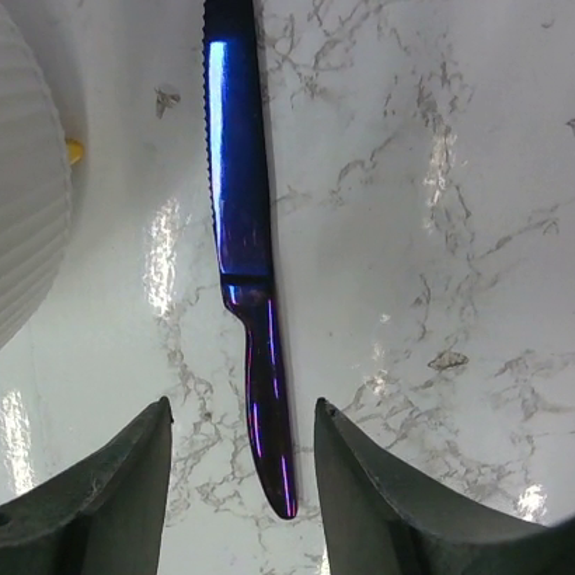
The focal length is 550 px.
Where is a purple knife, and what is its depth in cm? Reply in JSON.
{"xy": [233, 105], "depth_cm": 16.2}
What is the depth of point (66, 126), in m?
0.178
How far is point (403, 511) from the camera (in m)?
0.077
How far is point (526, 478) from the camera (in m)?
0.210
